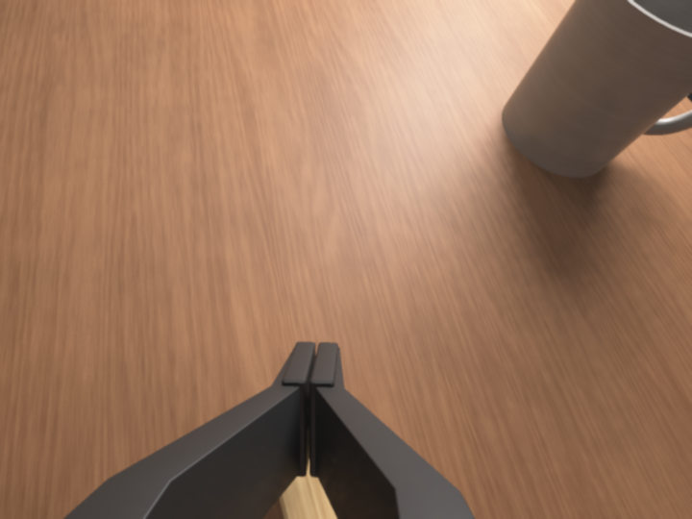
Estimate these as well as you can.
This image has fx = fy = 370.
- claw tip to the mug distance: 19.8 centimetres
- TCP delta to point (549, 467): right 9.1 centimetres, down 5.7 centimetres, forward 3.7 centimetres
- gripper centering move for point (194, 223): left 6.5 centimetres, up 3.9 centimetres
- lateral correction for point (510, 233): right 9.7 centimetres
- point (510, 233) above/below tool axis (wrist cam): up 3.1 centimetres
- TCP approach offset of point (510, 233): 10.8 centimetres
